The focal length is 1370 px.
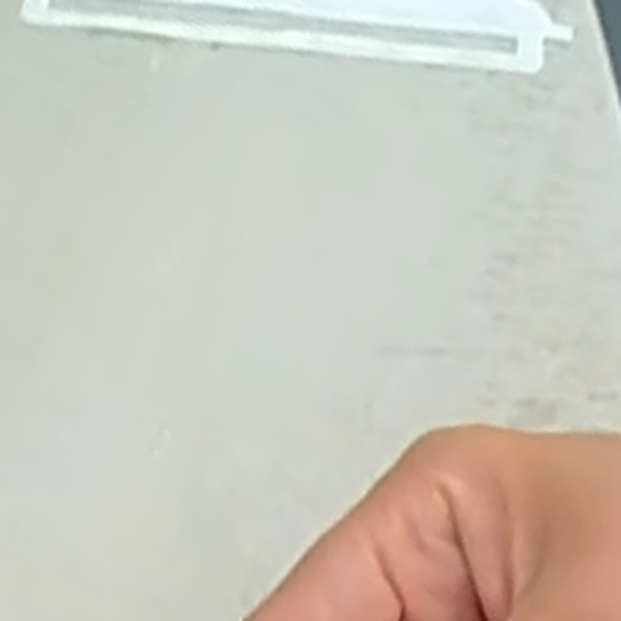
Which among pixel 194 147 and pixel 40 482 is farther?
pixel 194 147

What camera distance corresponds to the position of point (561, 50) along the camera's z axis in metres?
0.470

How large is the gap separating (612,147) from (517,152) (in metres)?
0.032

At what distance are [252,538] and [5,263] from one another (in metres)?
0.113

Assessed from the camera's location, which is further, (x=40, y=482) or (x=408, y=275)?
(x=408, y=275)

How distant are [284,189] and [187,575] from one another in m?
0.135

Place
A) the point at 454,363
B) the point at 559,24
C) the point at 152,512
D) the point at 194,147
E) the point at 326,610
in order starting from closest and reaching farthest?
the point at 326,610 < the point at 152,512 < the point at 454,363 < the point at 194,147 < the point at 559,24

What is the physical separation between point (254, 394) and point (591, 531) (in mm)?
165

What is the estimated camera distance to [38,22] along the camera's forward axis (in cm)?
46.7

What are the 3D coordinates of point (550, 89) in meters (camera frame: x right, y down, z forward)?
(0.079, -0.073, 0.457)

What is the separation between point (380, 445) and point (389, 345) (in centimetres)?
3.5

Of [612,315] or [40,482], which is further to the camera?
[612,315]

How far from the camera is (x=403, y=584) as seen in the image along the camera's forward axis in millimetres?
213

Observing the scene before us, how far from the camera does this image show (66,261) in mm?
390

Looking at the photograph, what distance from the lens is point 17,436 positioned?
34.7 centimetres

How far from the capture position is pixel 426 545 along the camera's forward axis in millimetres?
213

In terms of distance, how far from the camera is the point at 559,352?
0.378 m

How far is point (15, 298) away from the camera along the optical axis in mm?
378

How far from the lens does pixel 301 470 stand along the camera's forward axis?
1.130ft

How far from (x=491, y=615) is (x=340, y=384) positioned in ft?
0.511

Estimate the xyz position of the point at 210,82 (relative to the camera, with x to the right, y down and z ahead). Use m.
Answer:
(-0.032, -0.073, 0.446)

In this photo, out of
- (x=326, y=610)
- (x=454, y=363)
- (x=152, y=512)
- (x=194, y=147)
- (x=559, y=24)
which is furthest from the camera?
(x=559, y=24)

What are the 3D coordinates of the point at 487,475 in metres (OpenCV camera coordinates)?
(0.028, 0.026, 0.216)
